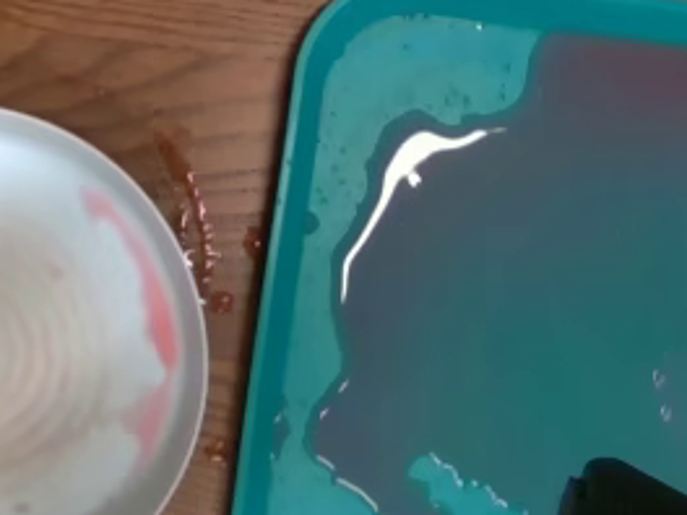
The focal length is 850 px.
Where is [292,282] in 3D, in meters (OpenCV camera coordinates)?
(-0.021, 0.009, 0.332)

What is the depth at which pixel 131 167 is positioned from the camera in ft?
1.06

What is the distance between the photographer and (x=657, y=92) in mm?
356

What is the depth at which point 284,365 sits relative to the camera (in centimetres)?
33.3

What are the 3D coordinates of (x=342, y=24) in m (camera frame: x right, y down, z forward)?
(-0.001, -0.089, 0.324)

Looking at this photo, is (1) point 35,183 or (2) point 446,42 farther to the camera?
(2) point 446,42

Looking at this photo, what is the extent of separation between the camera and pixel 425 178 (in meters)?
0.34

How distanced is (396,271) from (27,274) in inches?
5.60

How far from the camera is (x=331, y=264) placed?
0.34 m

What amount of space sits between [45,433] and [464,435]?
161 mm

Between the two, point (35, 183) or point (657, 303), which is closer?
point (35, 183)

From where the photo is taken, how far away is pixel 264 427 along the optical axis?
329 mm

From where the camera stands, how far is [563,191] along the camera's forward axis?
0.35 meters

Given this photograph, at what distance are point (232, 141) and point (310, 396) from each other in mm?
103

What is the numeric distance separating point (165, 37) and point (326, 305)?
12.3cm

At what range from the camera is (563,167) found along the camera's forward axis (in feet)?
1.15

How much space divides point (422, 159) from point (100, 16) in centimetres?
13.9

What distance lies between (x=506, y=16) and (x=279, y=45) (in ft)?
0.29

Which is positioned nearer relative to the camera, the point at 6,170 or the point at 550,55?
the point at 6,170

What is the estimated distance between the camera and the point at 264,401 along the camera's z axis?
327mm

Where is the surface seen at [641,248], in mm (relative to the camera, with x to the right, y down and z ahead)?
(111, -4, 357)
